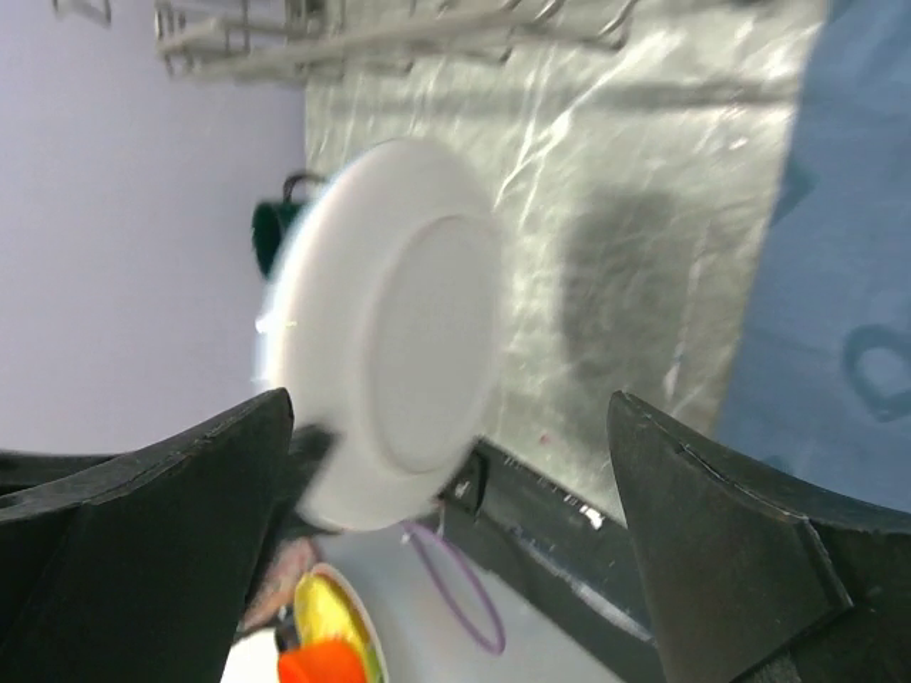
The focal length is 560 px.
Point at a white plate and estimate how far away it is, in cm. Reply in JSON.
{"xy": [380, 319], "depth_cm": 23.8}
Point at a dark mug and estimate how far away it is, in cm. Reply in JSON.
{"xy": [274, 216], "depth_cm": 57.4}
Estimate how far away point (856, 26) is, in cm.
24.2
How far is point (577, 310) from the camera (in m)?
0.392
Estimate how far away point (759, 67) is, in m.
0.278
